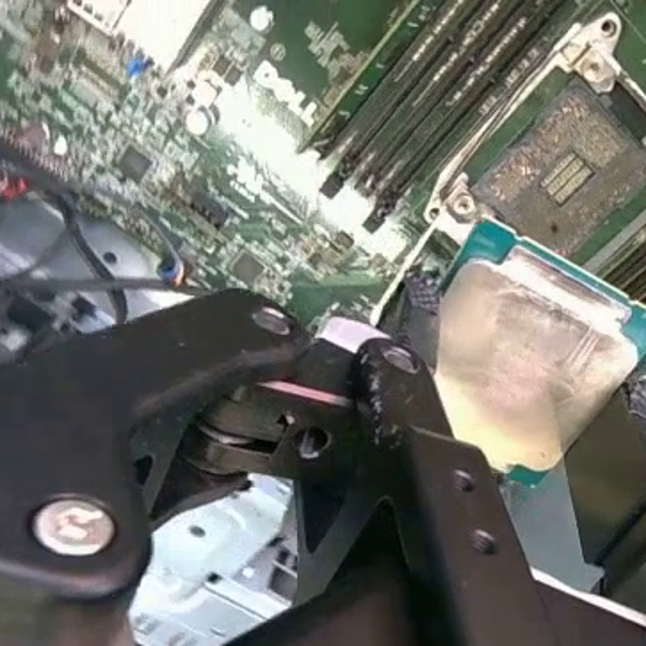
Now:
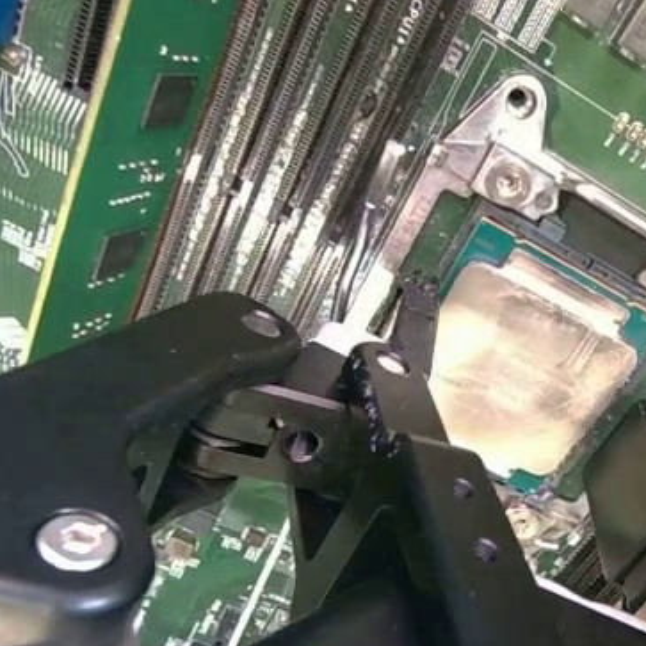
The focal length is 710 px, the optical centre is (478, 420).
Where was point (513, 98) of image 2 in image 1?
[604, 26]
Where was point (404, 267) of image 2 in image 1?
[523, 103]
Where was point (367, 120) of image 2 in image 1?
[529, 17]
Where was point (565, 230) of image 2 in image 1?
[612, 102]
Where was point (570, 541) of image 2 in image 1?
hidden
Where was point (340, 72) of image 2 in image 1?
out of view
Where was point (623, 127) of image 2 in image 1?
out of view
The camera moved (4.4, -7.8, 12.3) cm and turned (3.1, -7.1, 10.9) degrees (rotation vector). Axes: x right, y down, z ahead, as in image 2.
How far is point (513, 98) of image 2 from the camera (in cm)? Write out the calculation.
Match in image 1: (604, 26)
Lens distortion: small
Without the rotation = (604, 26) rotated by (-3.1, 7.1, -10.9) degrees = (618, 42)
Disparity in x = 618 - 513 = 105 px
Pixels from centre = 618 - 478 = 140 px
Depth = (focal length * move right - pixels from centre * move ahead) / disparity = (710 * 4.4 - 140 * 12.3) / 105 = (3124 - 1722) / 105 = 1402 / 105 = 13.4 cm
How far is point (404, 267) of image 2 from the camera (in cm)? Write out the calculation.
Match in image 1: (523, 103)
Lens distortion: small
Without the rotation = (523, 103) rotated by (-3.1, 7.1, -10.9) degrees = (553, 134)
Disparity in x = 553 - 404 = 149 px
Pixels from centre = 553 - 478 = 75 px
Depth = (focal length * move right - pixels from centre * move ahead) / disparity = (710 * 4.4 - 75 * 12.3) / 149 = (3124 - 922.5) / 149 = 2201.5 / 149 = 14.8 cm
